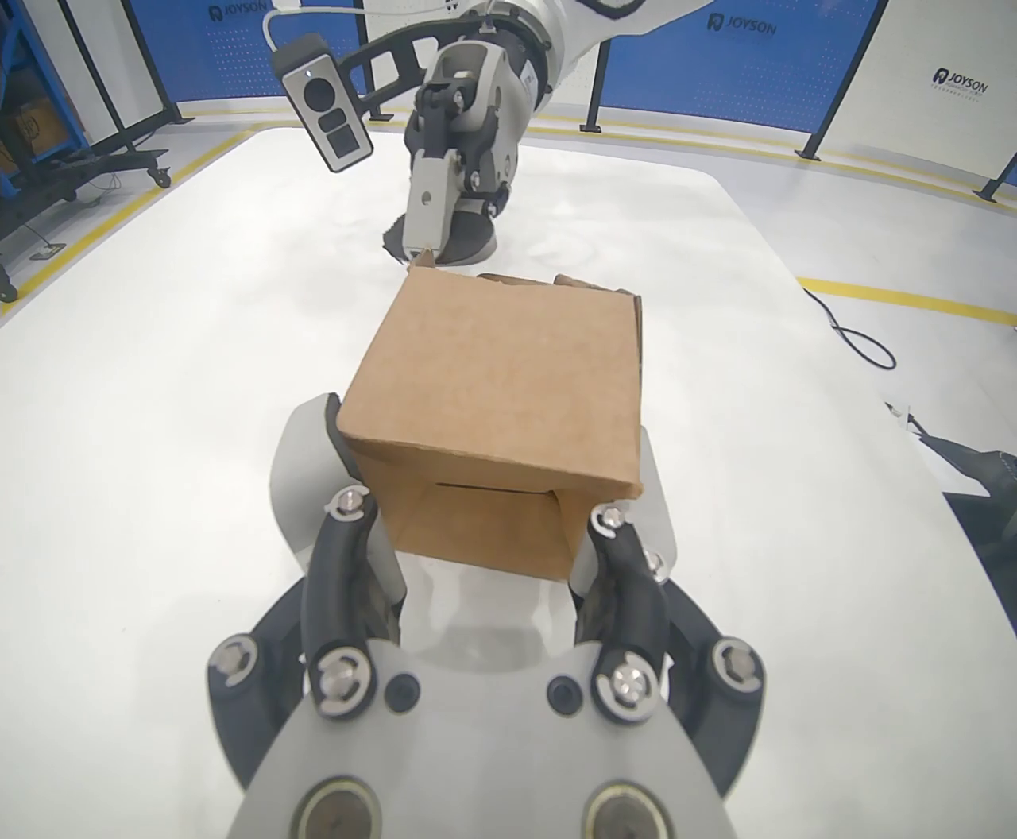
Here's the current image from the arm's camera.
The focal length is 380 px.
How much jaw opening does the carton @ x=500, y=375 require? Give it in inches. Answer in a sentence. The span of the carton @ x=500, y=375 from edge to edge is 3.1in.
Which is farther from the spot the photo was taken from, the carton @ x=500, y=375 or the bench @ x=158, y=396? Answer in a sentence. Between the carton @ x=500, y=375 and the bench @ x=158, y=396, the greater distance from the camera belongs to the bench.
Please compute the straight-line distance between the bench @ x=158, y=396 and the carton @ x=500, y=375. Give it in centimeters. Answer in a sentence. The estimated distance from the carton @ x=500, y=375 to the bench @ x=158, y=396 is 20.4cm.
